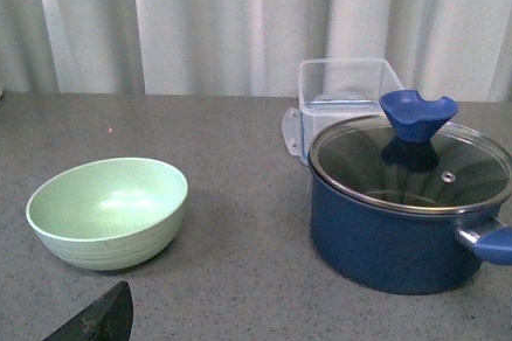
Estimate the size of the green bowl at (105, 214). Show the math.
Actual span ≈ 12.6 cm
Opposite edges: (26, 213), (184, 213)
Apparent span = 184 − 26 = 158 px
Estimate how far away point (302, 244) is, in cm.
42.9
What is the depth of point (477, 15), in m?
0.685
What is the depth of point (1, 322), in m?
0.346
